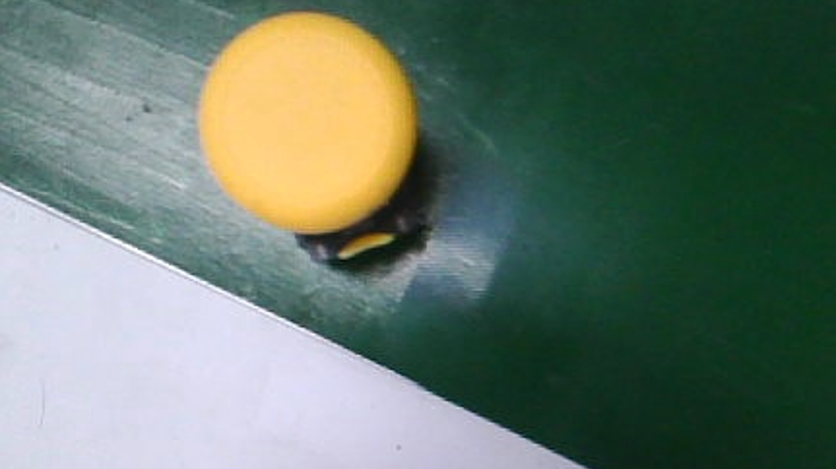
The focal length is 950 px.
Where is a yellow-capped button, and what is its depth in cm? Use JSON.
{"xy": [309, 128], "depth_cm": 17.3}
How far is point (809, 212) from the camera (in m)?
0.238
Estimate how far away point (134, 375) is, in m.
0.310
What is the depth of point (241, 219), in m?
0.240
